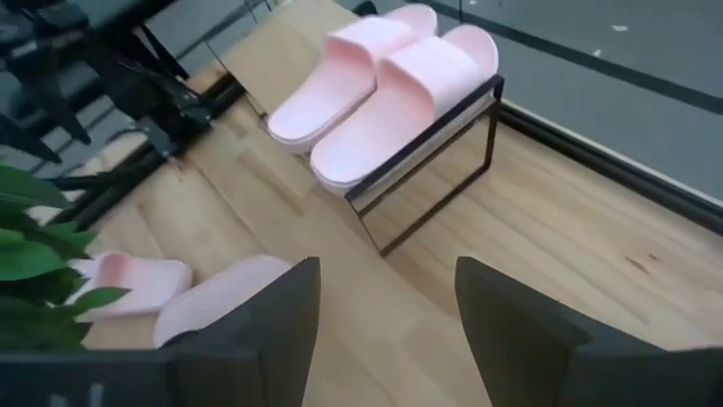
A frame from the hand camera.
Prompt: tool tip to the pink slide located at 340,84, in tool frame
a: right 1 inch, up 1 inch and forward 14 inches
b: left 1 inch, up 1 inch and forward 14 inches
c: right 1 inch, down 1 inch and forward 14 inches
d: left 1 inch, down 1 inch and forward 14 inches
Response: b

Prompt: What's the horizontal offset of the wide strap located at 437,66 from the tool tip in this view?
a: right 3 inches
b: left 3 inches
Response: a

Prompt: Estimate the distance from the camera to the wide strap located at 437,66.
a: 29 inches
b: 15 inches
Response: b

